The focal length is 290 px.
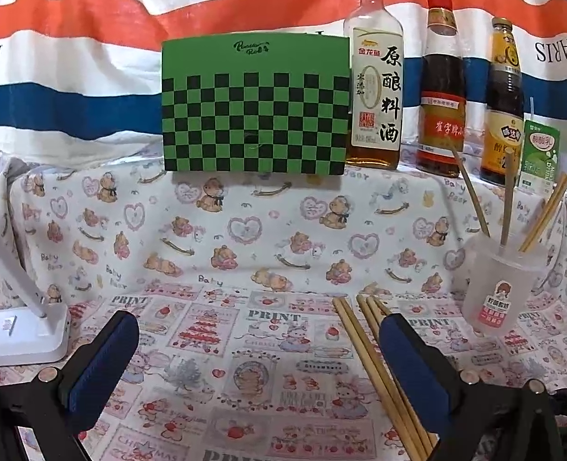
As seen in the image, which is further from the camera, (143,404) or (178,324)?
(178,324)

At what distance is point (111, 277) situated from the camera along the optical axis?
31.6 cm

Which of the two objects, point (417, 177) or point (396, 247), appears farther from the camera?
point (396, 247)

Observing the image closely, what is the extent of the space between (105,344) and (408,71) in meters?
0.387

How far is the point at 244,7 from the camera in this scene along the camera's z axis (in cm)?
26.9

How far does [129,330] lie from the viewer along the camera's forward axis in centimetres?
8.9

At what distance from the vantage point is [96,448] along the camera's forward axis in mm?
117

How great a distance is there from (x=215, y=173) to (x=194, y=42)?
13.4cm

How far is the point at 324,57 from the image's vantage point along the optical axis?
8.55 inches

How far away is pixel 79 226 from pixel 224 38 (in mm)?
287

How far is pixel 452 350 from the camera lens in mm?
234

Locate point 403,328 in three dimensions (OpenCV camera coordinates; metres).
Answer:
(0.043, 0.034, 0.091)

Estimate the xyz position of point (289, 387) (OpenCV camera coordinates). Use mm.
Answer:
(7, 122, 200)

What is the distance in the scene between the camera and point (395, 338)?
9.3cm

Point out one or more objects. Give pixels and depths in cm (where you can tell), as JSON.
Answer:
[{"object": "frosted plastic cup", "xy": [500, 287]}, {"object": "green checked box", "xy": [256, 107], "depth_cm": 23.6}, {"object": "white desk lamp", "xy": [16, 335]}, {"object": "green drink carton", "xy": [539, 158]}]

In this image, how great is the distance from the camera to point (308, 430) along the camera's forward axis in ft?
0.528

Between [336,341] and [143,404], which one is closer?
[143,404]

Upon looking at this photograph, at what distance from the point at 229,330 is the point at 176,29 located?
34.8 centimetres
